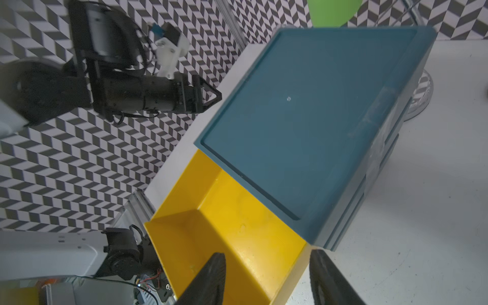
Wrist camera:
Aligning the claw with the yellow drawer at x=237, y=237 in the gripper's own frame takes 0.024 metres to the left and 0.116 metres down.
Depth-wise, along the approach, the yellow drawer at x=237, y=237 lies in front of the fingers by 0.108 metres.
